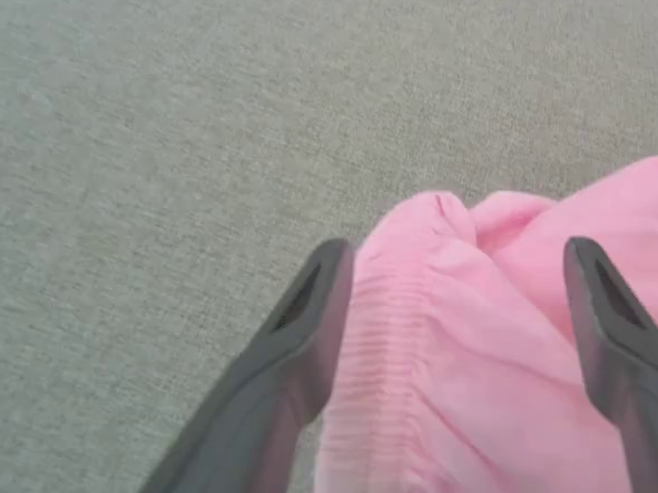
Estimate depth: the spot at [32, 303]. Don't use digits. Nineteen centimetres.
Estimate depth: the spot at [551, 144]. Don't use digits. Twenty-two centimetres.
Estimate depth: the spot at [20, 313]. Don't use digits. Nineteen centimetres.
Estimate depth: the spot at [163, 222]. Don't use digits. Twenty centimetres.
